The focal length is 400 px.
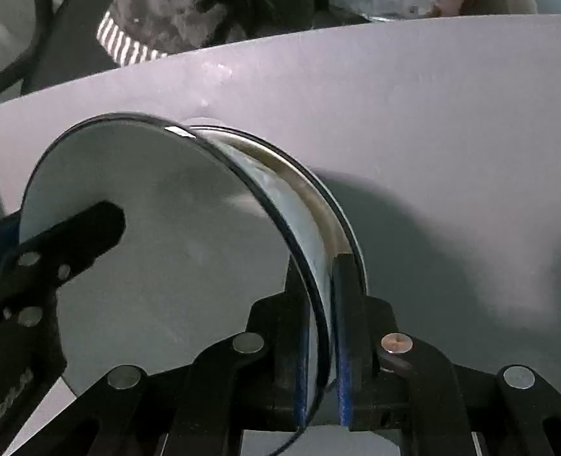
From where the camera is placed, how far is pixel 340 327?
3.49 inches

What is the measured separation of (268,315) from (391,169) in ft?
0.337

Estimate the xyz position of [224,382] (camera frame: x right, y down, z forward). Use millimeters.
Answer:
(-11, 30, 72)

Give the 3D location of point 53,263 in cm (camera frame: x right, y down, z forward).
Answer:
(-7.4, 1.4, 11.4)

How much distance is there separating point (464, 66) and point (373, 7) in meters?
0.493

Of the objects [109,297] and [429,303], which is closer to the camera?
[109,297]

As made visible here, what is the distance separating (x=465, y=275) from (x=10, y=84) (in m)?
0.676

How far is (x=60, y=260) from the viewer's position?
0.118 metres

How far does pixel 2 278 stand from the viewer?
0.095 metres

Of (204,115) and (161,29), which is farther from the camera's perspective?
(161,29)

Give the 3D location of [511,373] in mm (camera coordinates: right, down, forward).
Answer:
(46, 32, 68)

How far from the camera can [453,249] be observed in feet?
0.546

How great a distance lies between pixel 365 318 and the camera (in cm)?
9.1

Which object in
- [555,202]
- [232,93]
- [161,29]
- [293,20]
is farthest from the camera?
[161,29]

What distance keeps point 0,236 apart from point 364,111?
15.8cm

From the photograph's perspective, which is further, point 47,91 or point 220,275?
point 47,91

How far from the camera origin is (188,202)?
14.6 centimetres

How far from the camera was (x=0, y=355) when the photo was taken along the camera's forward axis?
7.2 cm

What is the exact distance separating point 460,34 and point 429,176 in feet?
0.218

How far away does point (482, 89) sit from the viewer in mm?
150

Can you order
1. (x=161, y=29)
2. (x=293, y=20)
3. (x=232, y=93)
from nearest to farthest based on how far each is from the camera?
(x=232, y=93) → (x=293, y=20) → (x=161, y=29)

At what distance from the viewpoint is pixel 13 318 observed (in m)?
0.082
